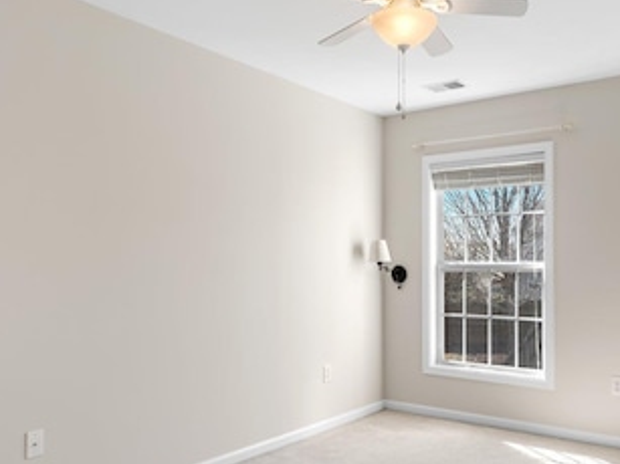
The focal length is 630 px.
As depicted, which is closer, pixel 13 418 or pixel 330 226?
pixel 13 418

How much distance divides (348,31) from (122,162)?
1.36m

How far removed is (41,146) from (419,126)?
287cm

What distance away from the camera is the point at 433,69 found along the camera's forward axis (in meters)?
3.90

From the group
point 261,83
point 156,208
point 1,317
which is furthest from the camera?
point 261,83

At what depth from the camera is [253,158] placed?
4001mm

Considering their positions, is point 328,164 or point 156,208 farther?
point 328,164

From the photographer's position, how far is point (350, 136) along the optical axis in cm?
481

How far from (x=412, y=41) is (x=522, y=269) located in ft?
8.23

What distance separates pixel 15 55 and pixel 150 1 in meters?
0.64

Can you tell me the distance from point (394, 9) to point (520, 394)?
119 inches

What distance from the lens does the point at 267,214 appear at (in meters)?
4.09

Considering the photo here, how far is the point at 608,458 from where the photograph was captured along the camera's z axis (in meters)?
3.59

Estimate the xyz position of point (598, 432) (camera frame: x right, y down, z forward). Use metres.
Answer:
(1.91, 1.33, 3.90)

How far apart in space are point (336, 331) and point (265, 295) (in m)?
0.79

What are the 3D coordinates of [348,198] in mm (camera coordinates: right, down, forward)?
(306, -245, 4755)

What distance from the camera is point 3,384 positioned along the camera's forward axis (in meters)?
2.80

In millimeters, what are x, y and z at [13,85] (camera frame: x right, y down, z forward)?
(-1253, -619, 2890)

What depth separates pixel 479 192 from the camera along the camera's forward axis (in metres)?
4.69

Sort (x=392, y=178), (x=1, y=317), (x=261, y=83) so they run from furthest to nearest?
(x=392, y=178), (x=261, y=83), (x=1, y=317)

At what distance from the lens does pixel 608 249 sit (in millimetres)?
3901

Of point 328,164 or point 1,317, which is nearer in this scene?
point 1,317

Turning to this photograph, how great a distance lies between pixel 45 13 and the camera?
3.01m
